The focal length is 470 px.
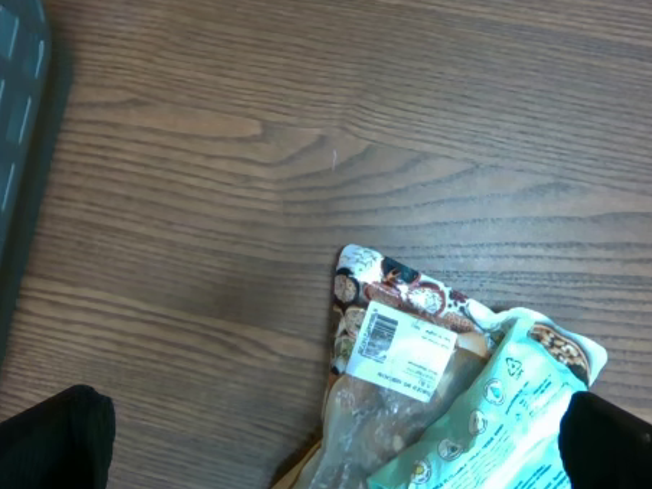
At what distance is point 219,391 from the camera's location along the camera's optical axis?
0.910 feet

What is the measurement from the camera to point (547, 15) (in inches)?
11.15

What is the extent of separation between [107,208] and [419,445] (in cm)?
22.6

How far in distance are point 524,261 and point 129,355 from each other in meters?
0.242

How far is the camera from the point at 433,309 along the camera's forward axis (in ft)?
0.819

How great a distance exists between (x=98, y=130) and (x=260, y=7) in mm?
127

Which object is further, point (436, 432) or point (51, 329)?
point (51, 329)

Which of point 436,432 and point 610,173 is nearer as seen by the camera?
point 436,432

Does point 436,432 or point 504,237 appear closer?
point 436,432

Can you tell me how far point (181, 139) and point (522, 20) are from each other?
0.222 m

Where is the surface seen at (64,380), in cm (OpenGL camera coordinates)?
(-15.9, -8.3, -28.4)

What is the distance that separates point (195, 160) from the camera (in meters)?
0.289

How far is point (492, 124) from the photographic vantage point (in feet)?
0.917

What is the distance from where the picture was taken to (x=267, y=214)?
284mm

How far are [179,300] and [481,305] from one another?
17.4 centimetres

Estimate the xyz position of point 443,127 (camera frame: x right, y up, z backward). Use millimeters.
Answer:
(71, 70, -281)

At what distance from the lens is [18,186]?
25.3cm

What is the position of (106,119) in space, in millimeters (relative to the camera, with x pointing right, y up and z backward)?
(-138, 79, -295)

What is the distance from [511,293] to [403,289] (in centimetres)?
6.9

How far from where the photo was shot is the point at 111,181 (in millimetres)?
291

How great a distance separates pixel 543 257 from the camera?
272mm
